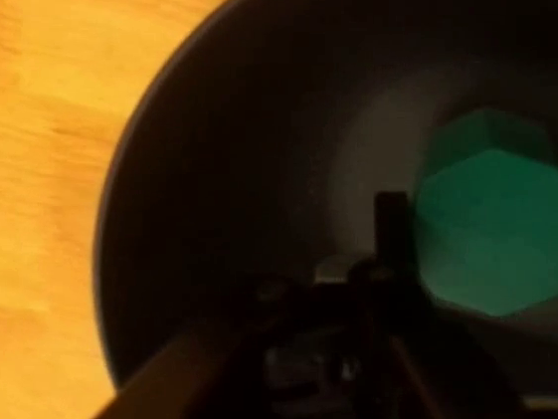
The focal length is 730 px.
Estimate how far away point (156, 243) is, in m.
0.168
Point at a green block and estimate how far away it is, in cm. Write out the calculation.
Position in the image: (500, 221)
Edge pixels: (454, 121), (526, 307)
Span in pixels = sqrt((526 - 454)**2 + (307 - 121)**2) = 199 px
True span ~ 4.6 cm
Depth = focal length * true span / span in pixels = 730 * 4.6 / 199 = 16.9 cm
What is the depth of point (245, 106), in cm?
16.6
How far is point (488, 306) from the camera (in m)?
0.161
